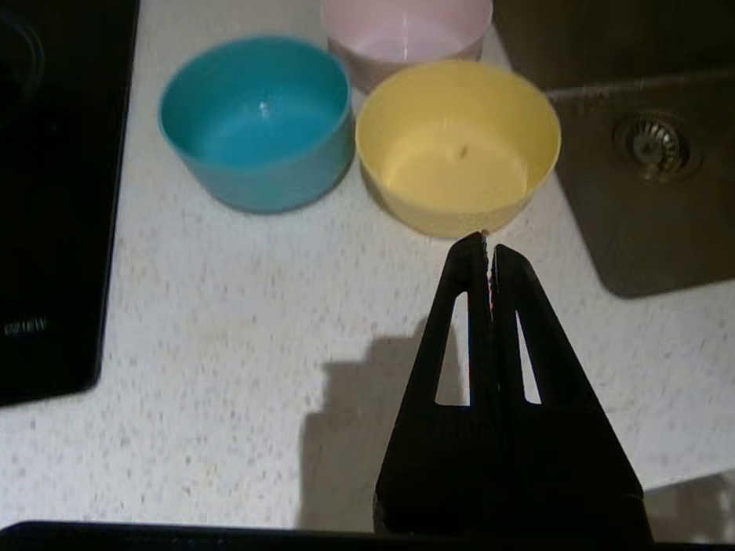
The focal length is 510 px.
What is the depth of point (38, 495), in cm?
24.4
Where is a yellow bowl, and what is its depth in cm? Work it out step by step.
Pixel: (456, 148)
Edges: (395, 216), (508, 70)
Size in the image = sqrt((508 - 395)^2 + (216 - 70)^2) = 185 px
Real size: about 11.7 cm
Depth = focal length * real size / size in the image = 510 * 11.7 / 185 = 32.3 cm
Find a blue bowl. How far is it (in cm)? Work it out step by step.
Pixel: (256, 119)
Edges: (250, 38), (261, 213)
Size in the image = sqrt((261 - 250)^2 + (213 - 38)^2) = 175 px
Real size: about 11.5 cm
Depth = focal length * real size / size in the image = 510 * 11.5 / 175 = 33.5 cm
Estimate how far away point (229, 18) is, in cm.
40.0
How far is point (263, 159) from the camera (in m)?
0.340
